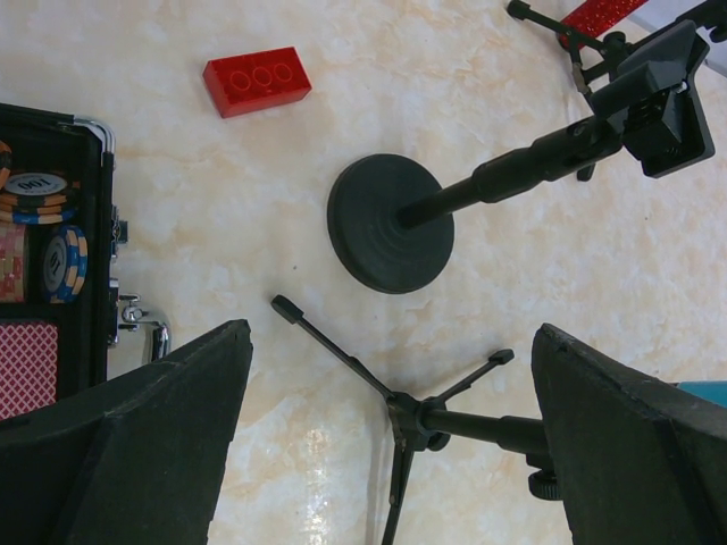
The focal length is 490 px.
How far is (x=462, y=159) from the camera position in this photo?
439mm

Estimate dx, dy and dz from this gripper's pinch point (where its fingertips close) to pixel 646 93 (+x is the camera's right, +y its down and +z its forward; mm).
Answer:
(102, -88, 34)

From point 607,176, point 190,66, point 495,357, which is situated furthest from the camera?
point 607,176

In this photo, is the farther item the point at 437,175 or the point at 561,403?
the point at 437,175

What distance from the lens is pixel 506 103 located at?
48.0 cm

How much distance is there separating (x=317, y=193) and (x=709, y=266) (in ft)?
1.87

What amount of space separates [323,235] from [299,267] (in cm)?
3.1

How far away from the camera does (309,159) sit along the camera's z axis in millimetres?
363

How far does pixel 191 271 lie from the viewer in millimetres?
311

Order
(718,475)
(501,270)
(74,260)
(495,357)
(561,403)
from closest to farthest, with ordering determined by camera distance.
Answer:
(718,475)
(561,403)
(74,260)
(495,357)
(501,270)

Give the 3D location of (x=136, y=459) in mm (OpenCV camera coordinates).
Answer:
(-39, 32, 86)

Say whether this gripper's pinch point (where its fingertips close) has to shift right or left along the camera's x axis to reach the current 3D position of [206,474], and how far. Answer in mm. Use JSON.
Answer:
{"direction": "left", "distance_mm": 44}

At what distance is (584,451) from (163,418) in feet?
0.29

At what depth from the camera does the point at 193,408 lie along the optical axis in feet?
0.36

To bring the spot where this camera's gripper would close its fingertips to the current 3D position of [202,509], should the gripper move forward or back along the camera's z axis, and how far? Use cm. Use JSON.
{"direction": "back", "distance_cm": 3.4}

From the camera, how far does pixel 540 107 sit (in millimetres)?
505

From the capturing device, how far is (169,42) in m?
0.33

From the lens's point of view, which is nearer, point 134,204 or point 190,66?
point 134,204

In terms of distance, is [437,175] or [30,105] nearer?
[30,105]

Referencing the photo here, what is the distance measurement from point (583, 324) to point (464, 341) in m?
0.16

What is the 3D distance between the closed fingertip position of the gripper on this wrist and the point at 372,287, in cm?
22.1

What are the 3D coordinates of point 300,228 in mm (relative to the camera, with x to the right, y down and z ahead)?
(-44, -31, 351)

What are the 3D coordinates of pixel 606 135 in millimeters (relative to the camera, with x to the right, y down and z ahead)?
(110, -62, 217)

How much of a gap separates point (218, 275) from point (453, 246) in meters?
0.20

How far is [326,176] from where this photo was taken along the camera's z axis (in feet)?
1.21

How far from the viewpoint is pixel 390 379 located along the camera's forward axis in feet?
1.21

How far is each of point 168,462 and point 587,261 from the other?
1.626 feet
